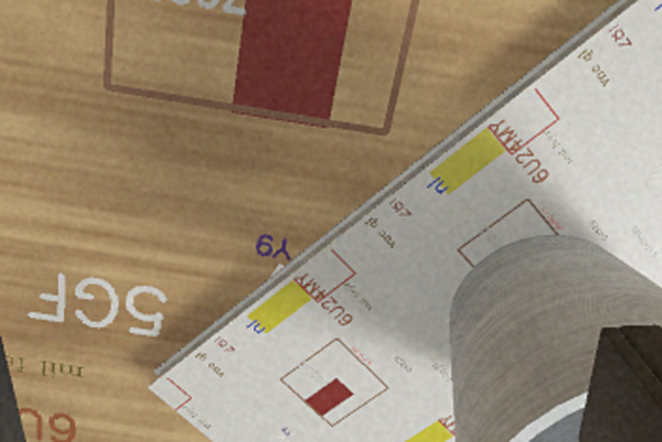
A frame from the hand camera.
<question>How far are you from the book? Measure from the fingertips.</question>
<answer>Around 14.2 cm.</answer>
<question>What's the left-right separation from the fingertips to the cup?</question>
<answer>Right: 5.2 cm.</answer>
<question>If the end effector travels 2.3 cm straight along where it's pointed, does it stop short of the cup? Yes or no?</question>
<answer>Yes.</answer>
